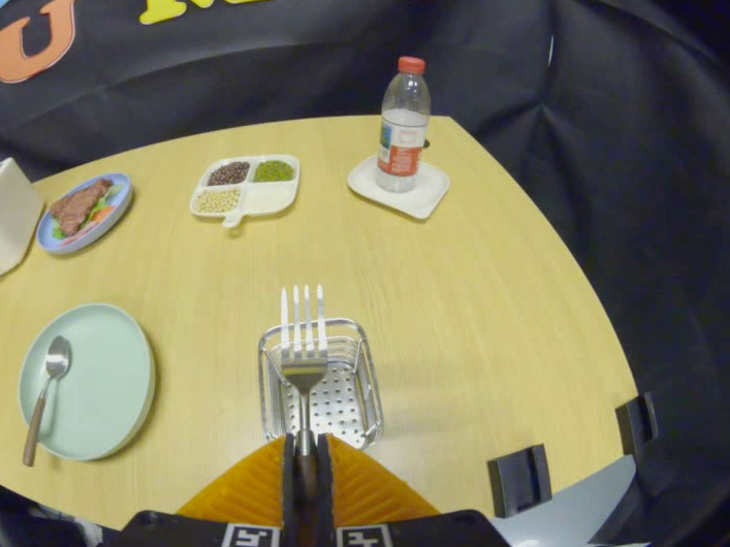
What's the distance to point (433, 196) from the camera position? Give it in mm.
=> Around 477 mm.
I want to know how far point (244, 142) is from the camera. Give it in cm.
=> 59.4 cm or so.
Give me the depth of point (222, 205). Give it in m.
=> Close to 0.435 m.
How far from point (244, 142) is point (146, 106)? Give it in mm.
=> They're about 356 mm apart.
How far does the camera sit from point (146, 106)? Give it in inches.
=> About 23.7 in from the camera.
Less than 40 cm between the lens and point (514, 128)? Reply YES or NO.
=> NO
